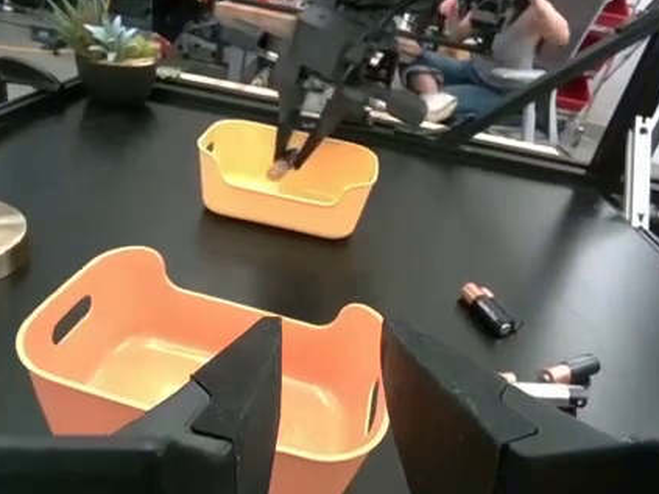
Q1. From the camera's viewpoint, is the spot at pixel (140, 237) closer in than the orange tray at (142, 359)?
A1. nope

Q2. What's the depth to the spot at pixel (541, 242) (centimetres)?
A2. 53.7

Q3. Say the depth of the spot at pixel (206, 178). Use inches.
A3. 17.4

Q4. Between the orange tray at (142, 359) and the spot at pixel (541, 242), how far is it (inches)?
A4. 16.6

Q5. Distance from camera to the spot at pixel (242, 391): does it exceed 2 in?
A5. yep

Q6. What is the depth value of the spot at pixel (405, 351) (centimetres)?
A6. 8.9

